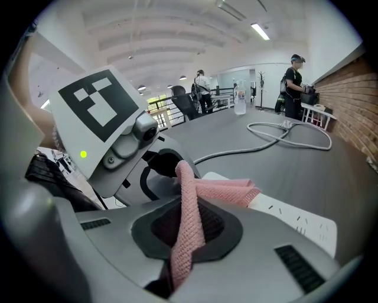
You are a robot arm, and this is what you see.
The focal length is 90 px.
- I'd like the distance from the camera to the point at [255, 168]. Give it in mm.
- Roughly 162 millimeters.
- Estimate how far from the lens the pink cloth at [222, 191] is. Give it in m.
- Roughly 0.108 meters.
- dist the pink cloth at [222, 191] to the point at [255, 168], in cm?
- Roughly 11.2 centimeters.
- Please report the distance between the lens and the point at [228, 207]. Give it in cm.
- Roughly 6.7 centimeters.
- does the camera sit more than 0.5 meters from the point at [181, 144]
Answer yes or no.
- No.
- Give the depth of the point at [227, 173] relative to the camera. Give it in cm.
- Roughly 17.0 centimeters.
